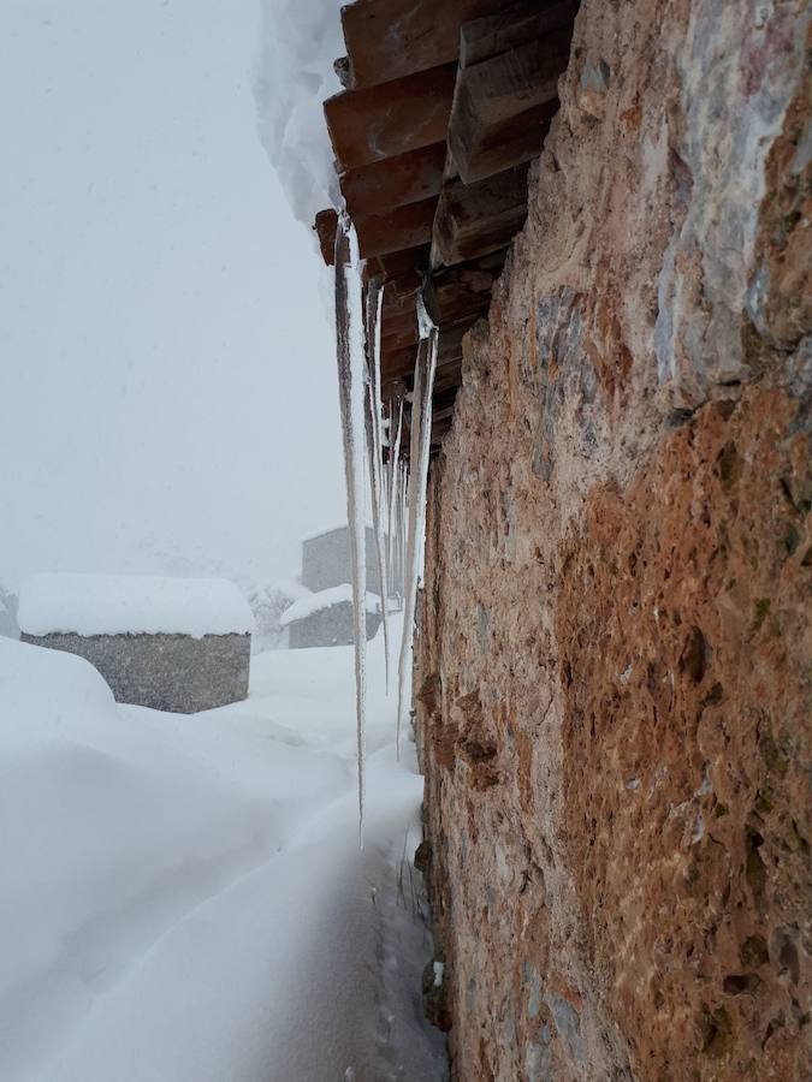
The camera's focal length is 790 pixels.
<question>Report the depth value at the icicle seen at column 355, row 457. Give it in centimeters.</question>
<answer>Approx. 140.2 cm.</answer>
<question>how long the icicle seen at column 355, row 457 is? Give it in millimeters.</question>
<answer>Approx. 1071 mm.</answer>
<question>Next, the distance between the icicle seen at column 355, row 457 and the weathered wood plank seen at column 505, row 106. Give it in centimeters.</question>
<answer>Approx. 59.4 cm.</answer>
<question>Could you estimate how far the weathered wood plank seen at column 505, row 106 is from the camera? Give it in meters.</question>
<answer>Approx. 1.092 m.</answer>
